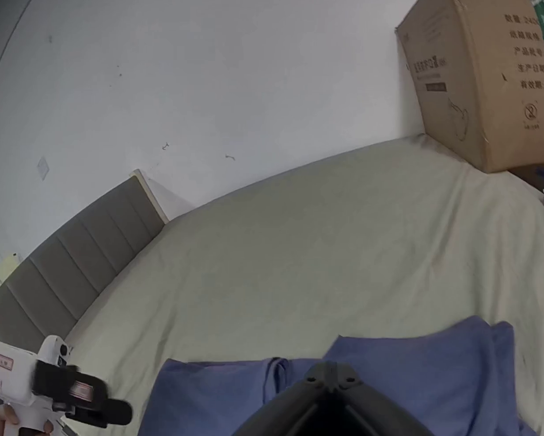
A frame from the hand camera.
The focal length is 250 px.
Q: What's the distance to the spot at [171, 267] from the camera position? Give it in centimetres. No need to be exact. Write numbers in words.
A: seventy-four centimetres
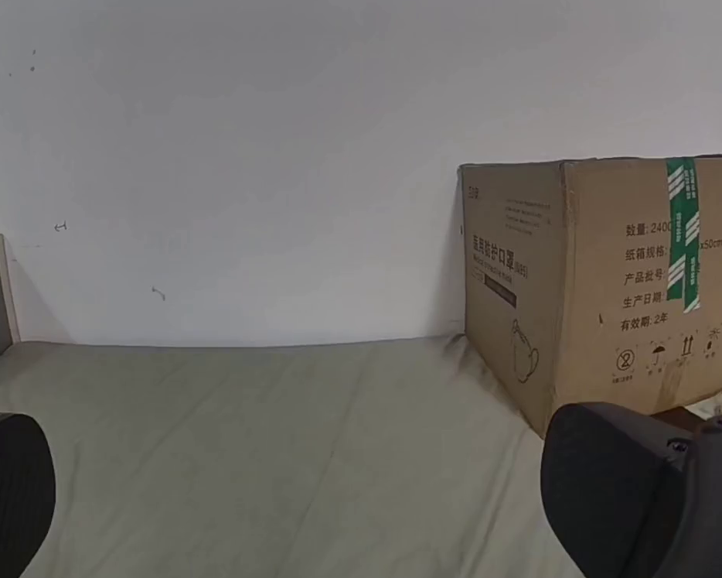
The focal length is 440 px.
Q: What's the distance to the spot at [193, 244] from the camera position? Give it in centimetres. No need to be exact. Write numbers in words.
A: one hundred twenty-three centimetres
